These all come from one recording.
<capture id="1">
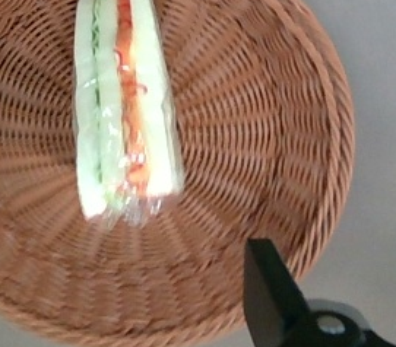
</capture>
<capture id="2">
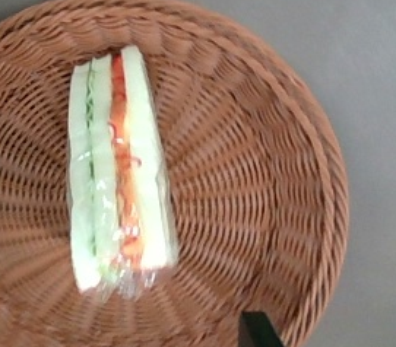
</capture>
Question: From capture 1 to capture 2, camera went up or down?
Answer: up

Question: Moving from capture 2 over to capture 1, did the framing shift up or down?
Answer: down

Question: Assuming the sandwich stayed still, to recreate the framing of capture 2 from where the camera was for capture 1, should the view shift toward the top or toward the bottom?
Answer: toward the top

